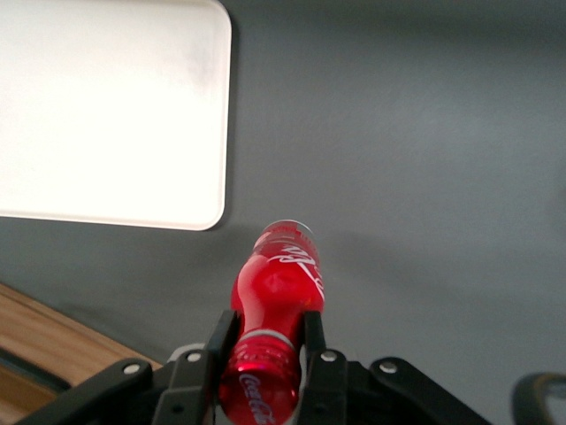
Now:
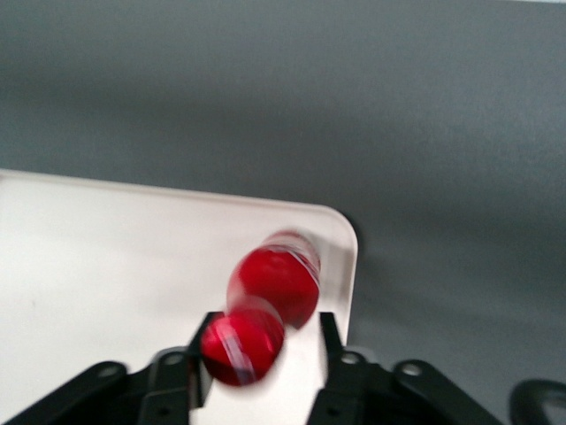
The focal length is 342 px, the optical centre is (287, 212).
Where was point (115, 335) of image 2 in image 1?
[53, 120]
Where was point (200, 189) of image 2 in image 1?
out of view
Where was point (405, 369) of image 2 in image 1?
on the gripper
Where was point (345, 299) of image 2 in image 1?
[226, 77]
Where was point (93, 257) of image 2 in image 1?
[26, 56]
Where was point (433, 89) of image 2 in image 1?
out of view
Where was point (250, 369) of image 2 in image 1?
moved
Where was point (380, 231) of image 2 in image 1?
[249, 23]
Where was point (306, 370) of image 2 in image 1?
[202, 133]
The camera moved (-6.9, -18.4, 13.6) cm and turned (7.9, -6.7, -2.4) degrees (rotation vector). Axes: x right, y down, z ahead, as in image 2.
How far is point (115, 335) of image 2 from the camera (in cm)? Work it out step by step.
Match in image 1: (53, 120)
Lens distortion: small
With the camera's turn undone = (53, 120) rotated by (-7.9, 6.7, 2.4) degrees = (116, 166)
Parallax in y = 166 − 335 = -169 px
Pixels from centre = 166 − 212 = -46 px
Depth = (focal length × move down − pixels from centre × move ahead) ÷ parallax = (342 × (-18.4) − (-46) × 13.6) ÷ (-169) = (-6292.8 − (-625.6)) ÷ (-169) = -5667.2 ÷ (-169) = 33.5 cm
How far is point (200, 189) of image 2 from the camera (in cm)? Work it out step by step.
Match in image 1: out of view, so can't triangulate
Estimated depth ≈ 31.5 cm
